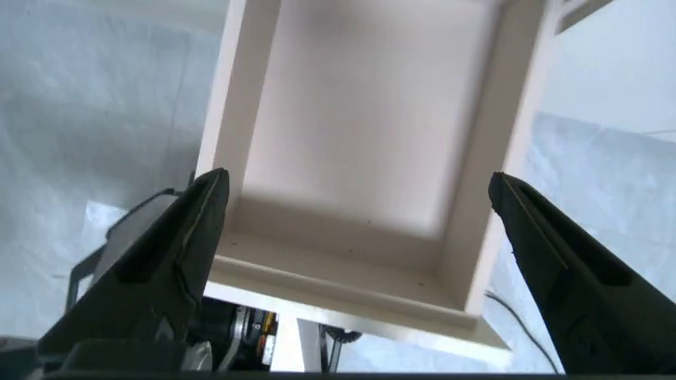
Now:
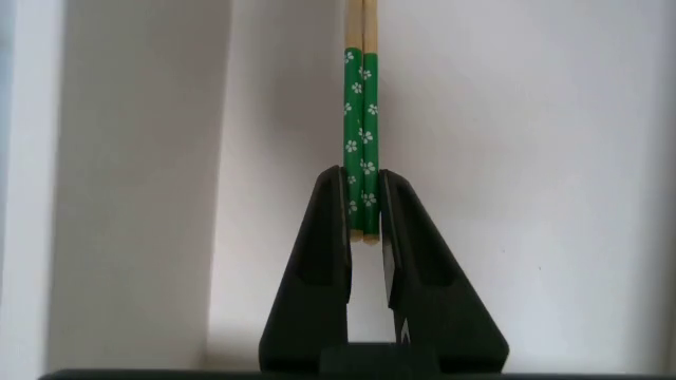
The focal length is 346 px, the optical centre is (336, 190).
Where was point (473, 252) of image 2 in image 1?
[374, 167]
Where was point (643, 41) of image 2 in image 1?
[461, 81]
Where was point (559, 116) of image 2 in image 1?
[421, 109]
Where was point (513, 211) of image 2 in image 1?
[395, 151]
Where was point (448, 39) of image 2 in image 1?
[376, 66]
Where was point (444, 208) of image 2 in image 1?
[363, 145]
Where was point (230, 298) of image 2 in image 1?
[256, 176]
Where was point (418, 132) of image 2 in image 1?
[357, 108]
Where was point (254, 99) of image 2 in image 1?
[280, 81]
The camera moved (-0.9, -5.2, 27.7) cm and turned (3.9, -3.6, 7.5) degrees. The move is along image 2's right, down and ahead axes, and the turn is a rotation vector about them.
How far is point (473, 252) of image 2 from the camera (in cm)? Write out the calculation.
Same point in image 1: (374, 167)
Lens distortion: small
With the camera's turn undone = (374, 167) rotated by (-3.9, 3.6, -7.5) degrees = (394, 184)
Parallax in x = 394 − 473 = -79 px
Pixels from centre = 394 − 336 = 58 px
Depth = (focal length × move right − pixels from centre × move ahead) ÷ parallax = (346 × (-0.9) − 58 × 27.7) ÷ (-79) = (-311.4 − 1606.6) ÷ (-79) = -1918 ÷ (-79) = 24.3 cm
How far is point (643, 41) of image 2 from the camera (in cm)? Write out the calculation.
Same point in image 1: (461, 81)
Lens distortion: small
With the camera's turn undone = (461, 81) rotated by (-3.9, 3.6, -7.5) degrees = (469, 87)
Parallax in x = 469 − 643 = -174 px
Pixels from centre = 469 − 336 = 133 px
Depth = (focal length × move right − pixels from centre × move ahead) ÷ parallax = (346 × (-0.9) − 133 × 27.7) ÷ (-174) = (-311.4 − 3684.1) ÷ (-174) = -3995.5 ÷ (-174) = 23.0 cm
